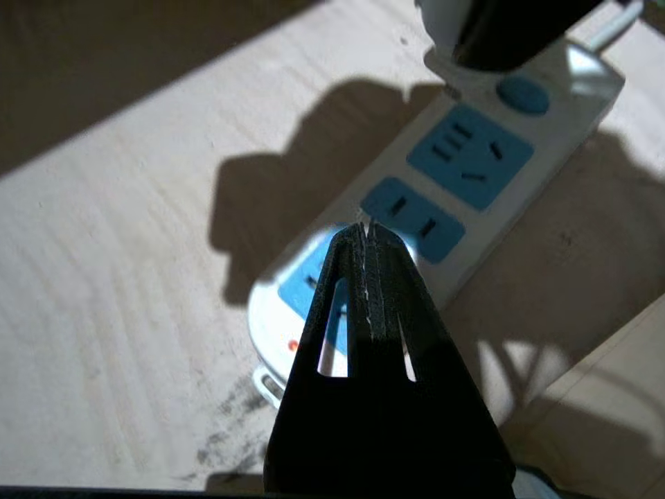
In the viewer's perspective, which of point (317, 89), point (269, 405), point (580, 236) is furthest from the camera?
point (317, 89)

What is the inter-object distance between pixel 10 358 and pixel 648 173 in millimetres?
294

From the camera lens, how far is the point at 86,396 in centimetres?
17.8

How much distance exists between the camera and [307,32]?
0.836 feet

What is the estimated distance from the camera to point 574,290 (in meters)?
0.19

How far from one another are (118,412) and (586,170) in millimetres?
229

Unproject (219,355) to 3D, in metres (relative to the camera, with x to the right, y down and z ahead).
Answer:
(-0.047, 0.043, 0.183)

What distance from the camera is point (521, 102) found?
180mm

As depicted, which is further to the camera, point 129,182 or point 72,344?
point 129,182

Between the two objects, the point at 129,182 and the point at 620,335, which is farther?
the point at 129,182

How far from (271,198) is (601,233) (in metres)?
0.15

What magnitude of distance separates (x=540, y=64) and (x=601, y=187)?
0.211 ft

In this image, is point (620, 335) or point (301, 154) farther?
point (301, 154)

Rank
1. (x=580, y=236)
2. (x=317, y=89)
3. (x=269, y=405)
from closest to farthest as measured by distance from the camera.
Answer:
(x=269, y=405) < (x=580, y=236) < (x=317, y=89)

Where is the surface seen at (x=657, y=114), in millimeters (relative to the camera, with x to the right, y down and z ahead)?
(159, -66, 224)

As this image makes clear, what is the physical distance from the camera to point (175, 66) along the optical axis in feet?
0.82

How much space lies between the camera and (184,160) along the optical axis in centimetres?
22.3

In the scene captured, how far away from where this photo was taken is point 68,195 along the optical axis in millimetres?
216

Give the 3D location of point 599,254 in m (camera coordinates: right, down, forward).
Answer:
(0.115, 0.002, 0.197)

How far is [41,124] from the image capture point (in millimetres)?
236

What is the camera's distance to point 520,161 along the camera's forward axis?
6.83 inches

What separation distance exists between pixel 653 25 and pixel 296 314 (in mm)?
243

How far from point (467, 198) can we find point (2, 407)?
0.660 ft
